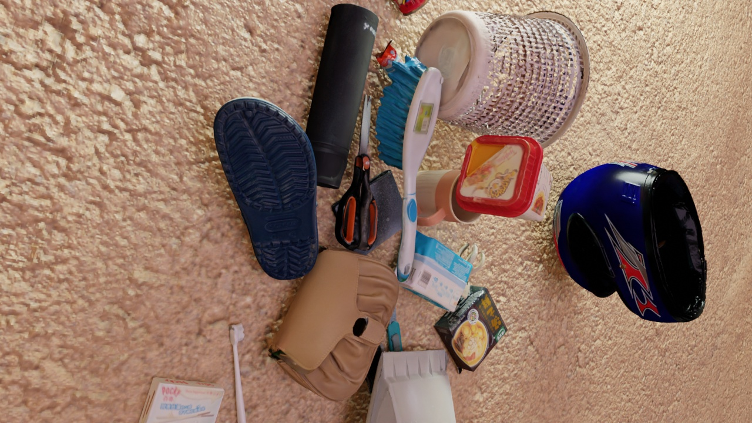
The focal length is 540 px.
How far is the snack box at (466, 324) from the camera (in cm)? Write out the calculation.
Edge pixels: (483, 287), (459, 372)
Real size across the line of sight ~ 16.0 cm
Apparent size = sqrt((483 - 459)**2 + (372 - 287)**2) = 88 px
Distance = focal length * real size / apparent size = 540 * 16.0 / 88 = 98.2 cm
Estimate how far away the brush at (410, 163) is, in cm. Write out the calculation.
Edge pixels: (433, 67), (397, 278)
Real size across the line of sight ~ 31.2 cm
Apparent size = sqrt((433 - 397)**2 + (278 - 67)**2) = 214 px
Distance = focal length * real size / apparent size = 540 * 31.2 / 214 = 78.7 cm
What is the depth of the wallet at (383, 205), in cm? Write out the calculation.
Edge pixels: (336, 226), (397, 185)
Real size across the line of sight ~ 11.3 cm
Apparent size = sqrt((397 - 336)**2 + (226 - 185)**2) = 73 px
Distance = focal length * real size / apparent size = 540 * 11.3 / 73 = 83.6 cm
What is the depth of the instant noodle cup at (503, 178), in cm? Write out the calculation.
Edge pixels: (458, 178), (551, 178)
Real size across the line of sight ~ 13.6 cm
Apparent size = 551 - 458 = 93 px
Distance = focal length * real size / apparent size = 540 * 13.6 / 93 = 79.0 cm
